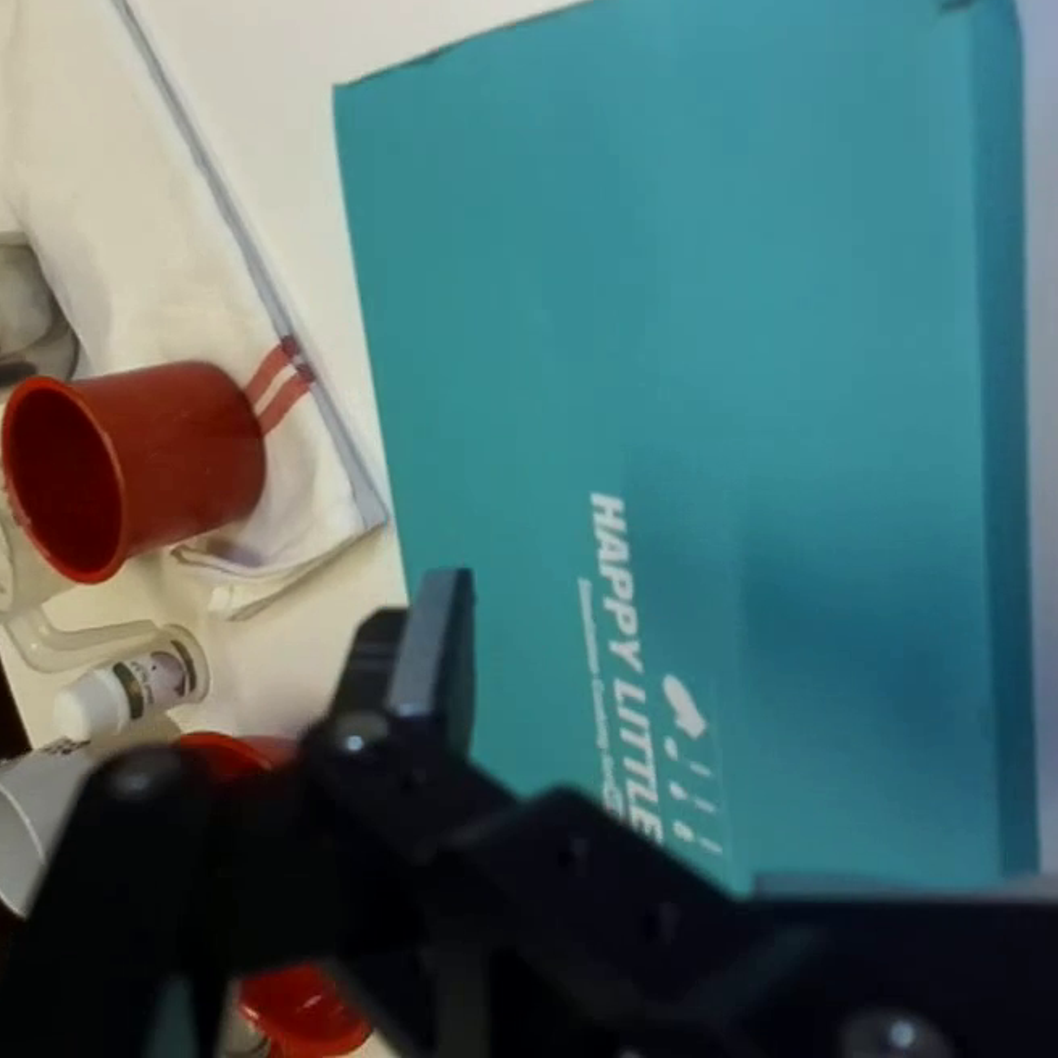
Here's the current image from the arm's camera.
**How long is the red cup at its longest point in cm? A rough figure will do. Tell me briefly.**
Roughly 12 centimetres at its longest.

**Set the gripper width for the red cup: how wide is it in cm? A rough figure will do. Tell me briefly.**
Something like 8 centimetres.

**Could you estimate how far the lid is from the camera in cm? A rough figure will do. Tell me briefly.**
I'd estimate 17 centimetres.

